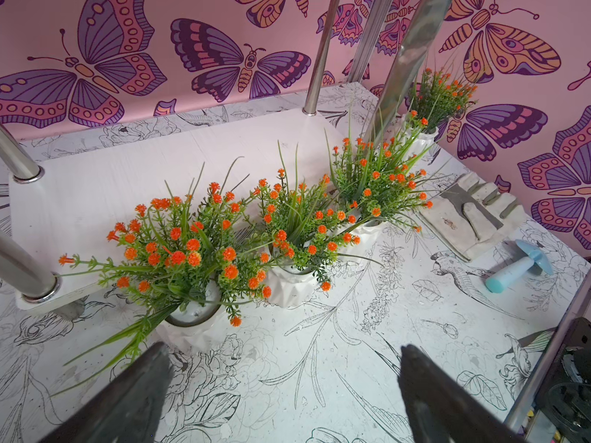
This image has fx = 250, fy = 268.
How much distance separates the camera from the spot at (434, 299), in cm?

Roughly 40.0 centimeters from the viewpoint.

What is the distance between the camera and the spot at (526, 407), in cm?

Roughly 33.7 centimeters.

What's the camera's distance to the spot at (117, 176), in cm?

Depth: 33.0 centimeters.

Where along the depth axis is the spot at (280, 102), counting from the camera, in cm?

65.4 centimeters.

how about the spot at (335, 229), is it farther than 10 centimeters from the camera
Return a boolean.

True

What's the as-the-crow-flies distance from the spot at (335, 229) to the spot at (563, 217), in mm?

Around 594 millimeters, point to point.

